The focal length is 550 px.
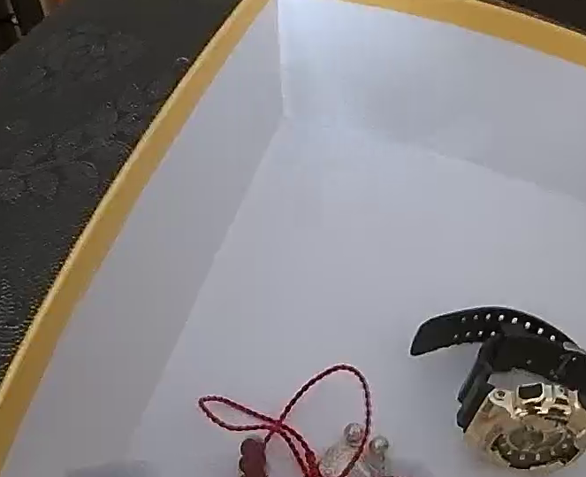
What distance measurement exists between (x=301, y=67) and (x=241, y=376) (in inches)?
6.84

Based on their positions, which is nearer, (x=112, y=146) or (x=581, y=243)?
(x=581, y=243)

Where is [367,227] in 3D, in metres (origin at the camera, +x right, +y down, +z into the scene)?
(0.039, -0.006, 0.283)

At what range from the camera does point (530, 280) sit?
10.50 inches

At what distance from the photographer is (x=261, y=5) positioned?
247 mm

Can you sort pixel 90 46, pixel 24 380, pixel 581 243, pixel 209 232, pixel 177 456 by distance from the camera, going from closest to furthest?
pixel 24 380, pixel 177 456, pixel 209 232, pixel 581 243, pixel 90 46

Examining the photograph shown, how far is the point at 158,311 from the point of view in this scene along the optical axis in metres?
0.212

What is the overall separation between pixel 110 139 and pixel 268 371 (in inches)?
7.37

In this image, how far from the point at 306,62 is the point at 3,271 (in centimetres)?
20.3

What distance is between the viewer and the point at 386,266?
0.879ft

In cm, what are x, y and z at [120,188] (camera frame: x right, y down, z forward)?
(-5.2, -1.6, 16.1)

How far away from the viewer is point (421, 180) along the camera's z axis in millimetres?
304

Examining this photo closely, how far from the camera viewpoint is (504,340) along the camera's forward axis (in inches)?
8.60

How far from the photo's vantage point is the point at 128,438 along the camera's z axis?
0.204 metres

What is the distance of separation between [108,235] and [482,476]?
17.8 centimetres

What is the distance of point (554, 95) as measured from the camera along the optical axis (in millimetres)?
256

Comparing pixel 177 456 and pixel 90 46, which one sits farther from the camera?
pixel 90 46

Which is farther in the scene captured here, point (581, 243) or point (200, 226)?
point (581, 243)

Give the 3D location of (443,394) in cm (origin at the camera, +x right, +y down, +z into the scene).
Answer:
(6.8, 6.7, 22.9)

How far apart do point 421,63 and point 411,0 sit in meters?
0.037

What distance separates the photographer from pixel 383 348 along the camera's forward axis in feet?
0.792

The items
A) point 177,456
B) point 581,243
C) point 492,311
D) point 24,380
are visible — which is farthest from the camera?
point 581,243

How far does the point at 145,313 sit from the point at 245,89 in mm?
118
